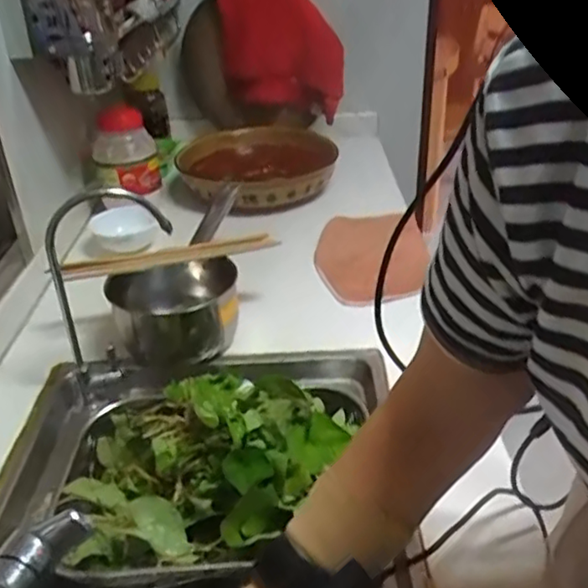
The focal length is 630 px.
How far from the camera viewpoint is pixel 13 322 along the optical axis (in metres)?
0.865

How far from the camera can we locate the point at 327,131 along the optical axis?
133.6 centimetres

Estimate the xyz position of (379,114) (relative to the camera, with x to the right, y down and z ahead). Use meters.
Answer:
(0.204, -0.426, 1.482)

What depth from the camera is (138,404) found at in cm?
78.4

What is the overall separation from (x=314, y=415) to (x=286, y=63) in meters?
0.869

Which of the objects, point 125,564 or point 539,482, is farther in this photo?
point 125,564

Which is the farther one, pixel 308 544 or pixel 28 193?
pixel 28 193

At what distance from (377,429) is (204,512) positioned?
0.244 m

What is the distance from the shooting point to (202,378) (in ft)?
2.375

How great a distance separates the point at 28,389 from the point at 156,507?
313 millimetres

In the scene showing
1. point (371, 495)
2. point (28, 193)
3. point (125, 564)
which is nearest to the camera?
point (371, 495)

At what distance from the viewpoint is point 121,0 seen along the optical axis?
973 mm

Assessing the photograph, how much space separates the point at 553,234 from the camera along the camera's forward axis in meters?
0.260

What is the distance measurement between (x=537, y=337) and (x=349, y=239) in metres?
0.741

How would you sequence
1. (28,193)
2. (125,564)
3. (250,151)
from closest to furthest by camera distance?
1. (125,564)
2. (28,193)
3. (250,151)

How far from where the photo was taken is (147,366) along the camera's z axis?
2.593 ft

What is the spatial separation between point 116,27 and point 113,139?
187mm

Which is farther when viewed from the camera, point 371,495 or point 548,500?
point 548,500

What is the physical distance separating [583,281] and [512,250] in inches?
1.37

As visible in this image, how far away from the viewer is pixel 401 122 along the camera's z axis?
154.9 cm

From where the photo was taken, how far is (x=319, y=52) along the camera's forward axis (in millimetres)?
1308

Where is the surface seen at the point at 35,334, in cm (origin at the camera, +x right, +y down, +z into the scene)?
(-35.0, 5.5, 86.8)

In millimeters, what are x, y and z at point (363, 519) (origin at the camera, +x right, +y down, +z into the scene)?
(47, 151, 424)
